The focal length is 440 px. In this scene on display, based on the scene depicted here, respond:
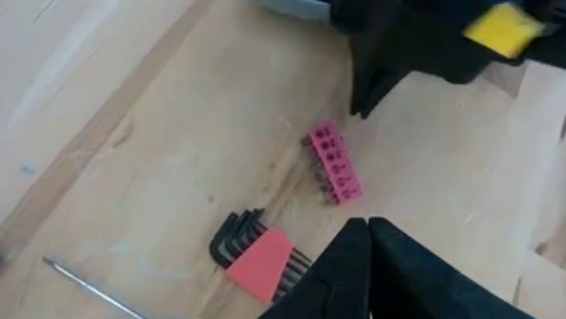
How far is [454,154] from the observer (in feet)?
0.96

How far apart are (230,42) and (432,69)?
146 millimetres

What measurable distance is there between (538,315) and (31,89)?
0.33 metres

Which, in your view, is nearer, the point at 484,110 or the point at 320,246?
the point at 320,246

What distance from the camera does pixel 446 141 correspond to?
29.4cm

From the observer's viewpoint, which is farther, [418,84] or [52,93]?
[418,84]

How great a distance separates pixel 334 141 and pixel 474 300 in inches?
8.00

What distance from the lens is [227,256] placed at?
0.781ft

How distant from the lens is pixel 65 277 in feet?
0.73

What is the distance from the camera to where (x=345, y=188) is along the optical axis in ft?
0.85

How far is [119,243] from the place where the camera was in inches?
9.18

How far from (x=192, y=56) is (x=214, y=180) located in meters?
0.08

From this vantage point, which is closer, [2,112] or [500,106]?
[2,112]

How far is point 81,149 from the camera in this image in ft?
0.80

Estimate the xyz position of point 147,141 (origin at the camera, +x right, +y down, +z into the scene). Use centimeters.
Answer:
(-7.5, -1.0, 25.2)

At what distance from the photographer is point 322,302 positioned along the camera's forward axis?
6.3cm

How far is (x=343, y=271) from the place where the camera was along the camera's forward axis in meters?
0.07

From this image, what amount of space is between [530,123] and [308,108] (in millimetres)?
173

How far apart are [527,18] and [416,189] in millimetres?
151

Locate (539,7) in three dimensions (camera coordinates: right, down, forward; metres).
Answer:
(0.093, -0.055, 0.151)

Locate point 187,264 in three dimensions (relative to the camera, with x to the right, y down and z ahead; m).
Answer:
(-0.051, 0.056, 0.237)
